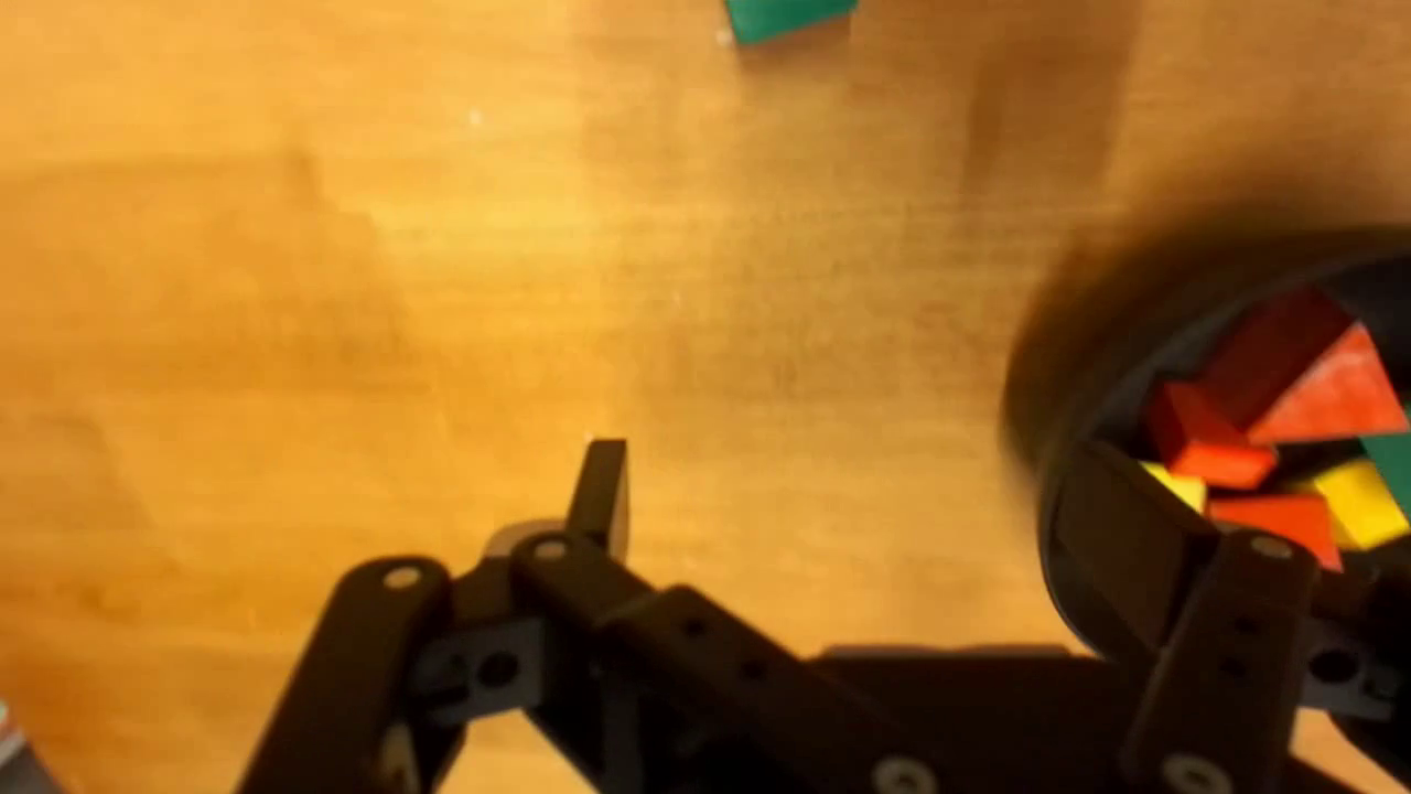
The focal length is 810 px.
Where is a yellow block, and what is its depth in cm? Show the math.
Position in the image: (1364, 508)
Endpoints: (1332, 469), (1377, 545)
Size in the image = √((1377 − 1332)² + (545 − 469)²) = 88 px
True size ≈ 2.9 cm
Distance = focal length × true size / size in the image = 810 × 2.9 / 88 = 26.7 cm
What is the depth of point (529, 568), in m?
0.109
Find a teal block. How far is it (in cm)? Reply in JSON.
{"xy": [1379, 444], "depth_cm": 26.4}
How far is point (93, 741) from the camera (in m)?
0.469
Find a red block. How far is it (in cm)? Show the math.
Position in the image: (1203, 448)
Endpoints: (1176, 473), (1223, 416)
Size in the image = √((1223 − 1176)² + (473 − 416)²) = 74 px
True size ≈ 2.4 cm
Distance = focal length × true size / size in the image = 810 × 2.4 / 74 = 26.3 cm
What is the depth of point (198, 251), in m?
0.297
